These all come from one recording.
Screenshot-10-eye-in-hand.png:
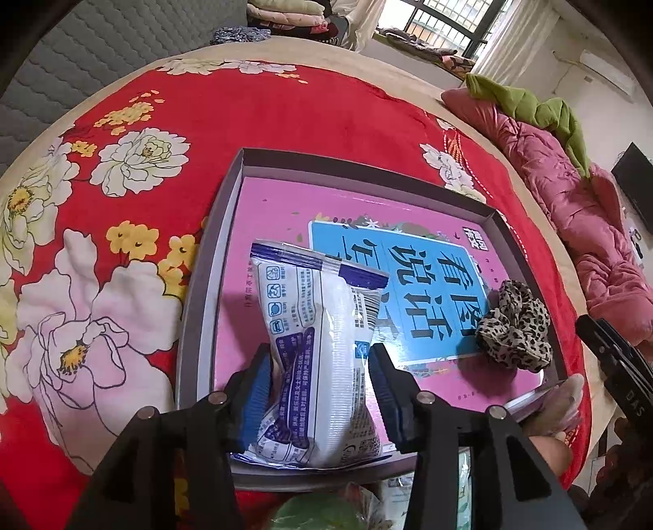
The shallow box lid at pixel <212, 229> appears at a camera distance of 133 mm.
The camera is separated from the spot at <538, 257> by 297 mm.
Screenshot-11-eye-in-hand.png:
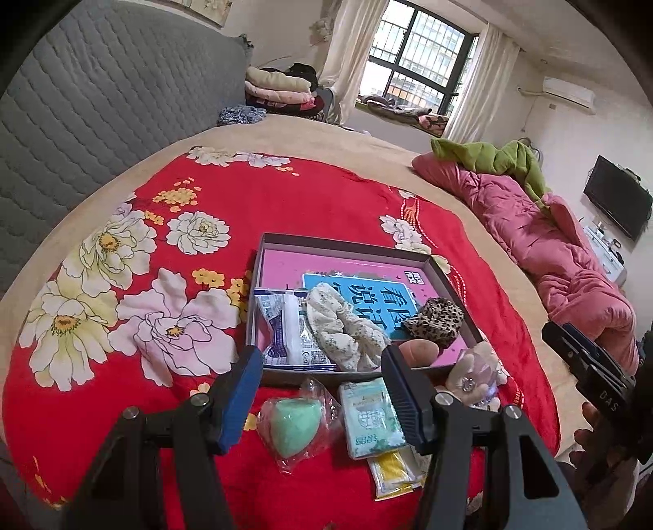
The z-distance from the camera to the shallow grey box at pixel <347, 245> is 395 mm.
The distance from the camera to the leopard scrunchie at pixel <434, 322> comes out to 273 mm.
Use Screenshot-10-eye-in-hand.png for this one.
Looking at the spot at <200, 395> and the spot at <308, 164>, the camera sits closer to the spot at <200, 395>.
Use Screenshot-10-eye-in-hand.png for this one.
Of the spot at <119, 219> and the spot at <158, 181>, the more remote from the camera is the spot at <158, 181>.
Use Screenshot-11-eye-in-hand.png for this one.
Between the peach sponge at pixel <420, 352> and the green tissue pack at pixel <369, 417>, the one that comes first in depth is the green tissue pack.
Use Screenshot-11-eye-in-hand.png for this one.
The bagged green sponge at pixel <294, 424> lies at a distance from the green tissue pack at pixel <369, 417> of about 67 mm.
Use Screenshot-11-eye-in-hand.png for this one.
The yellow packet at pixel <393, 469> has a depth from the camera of 178 mm.
